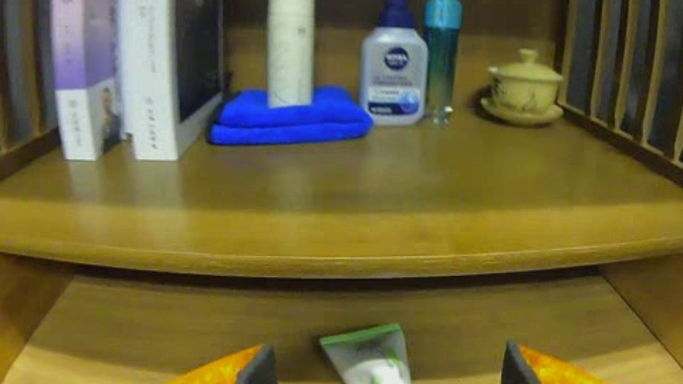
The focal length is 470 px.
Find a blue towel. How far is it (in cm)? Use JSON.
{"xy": [325, 121], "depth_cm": 38.5}
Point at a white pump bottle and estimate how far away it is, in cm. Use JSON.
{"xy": [287, 4], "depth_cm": 39.3}
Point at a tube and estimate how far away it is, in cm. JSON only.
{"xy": [364, 353], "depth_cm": 27.0}
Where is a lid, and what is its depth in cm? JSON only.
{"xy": [445, 7], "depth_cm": 42.5}
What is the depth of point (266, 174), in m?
0.31
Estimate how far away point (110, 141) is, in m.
0.33
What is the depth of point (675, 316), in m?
0.29
